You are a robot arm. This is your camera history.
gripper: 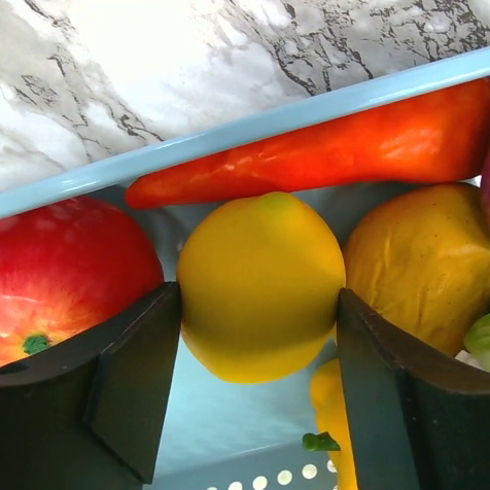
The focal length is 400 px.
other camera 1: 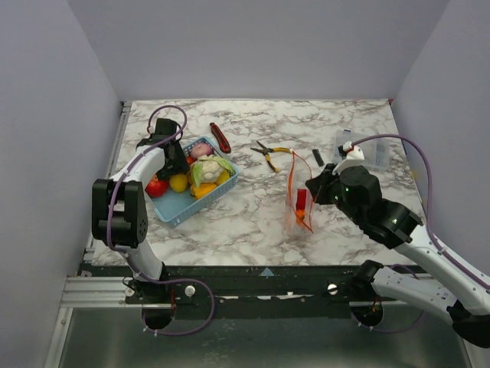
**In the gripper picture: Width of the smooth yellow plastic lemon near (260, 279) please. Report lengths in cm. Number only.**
5.6

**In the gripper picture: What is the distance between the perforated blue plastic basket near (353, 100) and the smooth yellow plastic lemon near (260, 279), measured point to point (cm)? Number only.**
6.2

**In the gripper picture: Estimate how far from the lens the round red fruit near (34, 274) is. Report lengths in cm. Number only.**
11.5

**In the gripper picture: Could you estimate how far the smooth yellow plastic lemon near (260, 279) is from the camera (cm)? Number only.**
12.8

